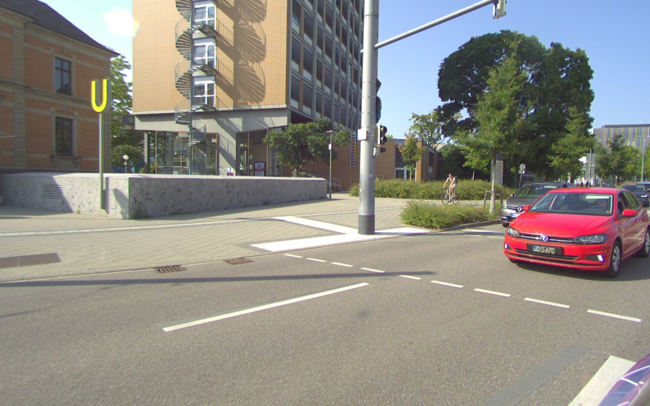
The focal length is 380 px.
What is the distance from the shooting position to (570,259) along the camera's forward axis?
6.35m

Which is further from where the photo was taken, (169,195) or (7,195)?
(7,195)

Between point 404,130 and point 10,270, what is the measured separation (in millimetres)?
27190

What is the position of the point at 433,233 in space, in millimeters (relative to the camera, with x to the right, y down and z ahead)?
(3346, 885, 11731)

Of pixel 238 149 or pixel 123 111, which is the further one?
pixel 123 111

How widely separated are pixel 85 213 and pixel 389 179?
71.7 ft

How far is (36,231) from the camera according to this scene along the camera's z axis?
31.7 feet

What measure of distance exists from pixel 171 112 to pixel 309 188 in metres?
23.0

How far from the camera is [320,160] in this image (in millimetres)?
38052

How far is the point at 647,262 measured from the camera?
722cm

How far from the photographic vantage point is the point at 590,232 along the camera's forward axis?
6.23 metres

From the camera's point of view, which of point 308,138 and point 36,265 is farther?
point 308,138

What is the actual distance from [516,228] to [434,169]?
41.2 m

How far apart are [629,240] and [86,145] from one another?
108ft

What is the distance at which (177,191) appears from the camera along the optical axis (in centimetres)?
1406

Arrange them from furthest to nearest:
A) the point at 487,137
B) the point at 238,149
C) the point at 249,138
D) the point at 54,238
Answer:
the point at 249,138 → the point at 238,149 → the point at 487,137 → the point at 54,238

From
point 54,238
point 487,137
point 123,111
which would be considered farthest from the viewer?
point 123,111

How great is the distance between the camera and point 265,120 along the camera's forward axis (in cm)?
3557

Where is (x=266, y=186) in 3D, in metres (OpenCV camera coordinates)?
(-2.93, -0.79, 19.01)

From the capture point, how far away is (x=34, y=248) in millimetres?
8018

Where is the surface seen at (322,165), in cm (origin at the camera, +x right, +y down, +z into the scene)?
(-22, -365, 3797)

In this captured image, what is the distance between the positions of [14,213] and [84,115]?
18.7m

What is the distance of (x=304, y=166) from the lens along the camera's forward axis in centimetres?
3835
